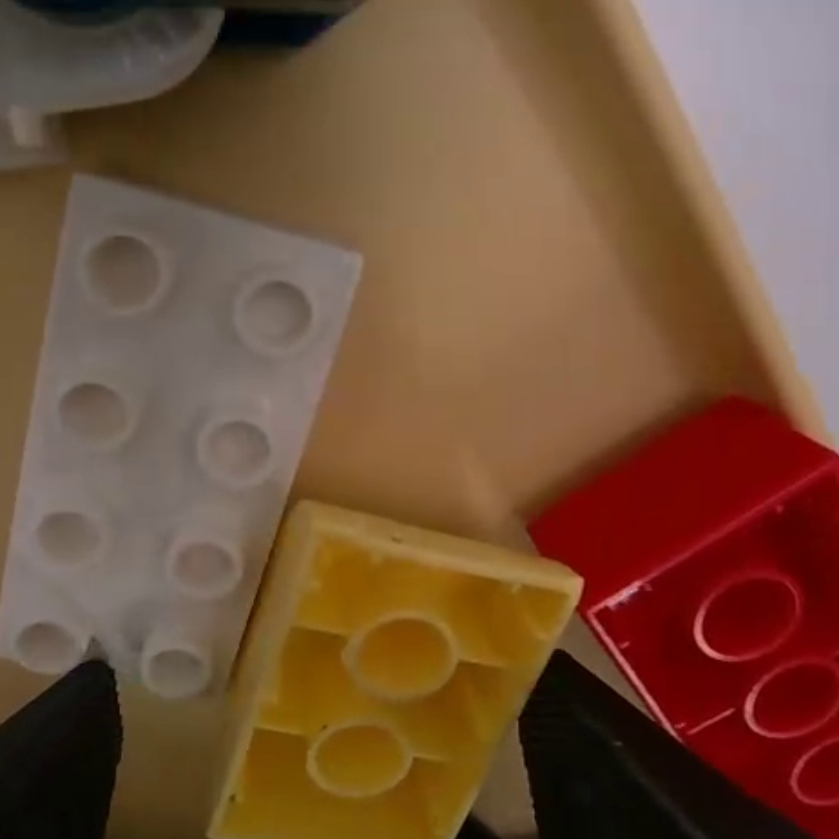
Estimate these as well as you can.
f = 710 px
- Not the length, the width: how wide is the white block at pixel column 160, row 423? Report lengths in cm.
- The white block at pixel column 160, row 423: about 3.1 centimeters.
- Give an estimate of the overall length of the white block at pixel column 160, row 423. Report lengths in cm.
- About 5.6 centimeters, I think.
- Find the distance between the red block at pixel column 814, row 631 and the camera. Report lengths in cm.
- I'd say 8.6 centimeters.
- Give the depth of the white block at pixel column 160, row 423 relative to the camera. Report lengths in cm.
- Looks like 8.1 centimeters.
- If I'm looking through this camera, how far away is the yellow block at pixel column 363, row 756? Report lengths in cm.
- Maybe 8.5 centimeters.
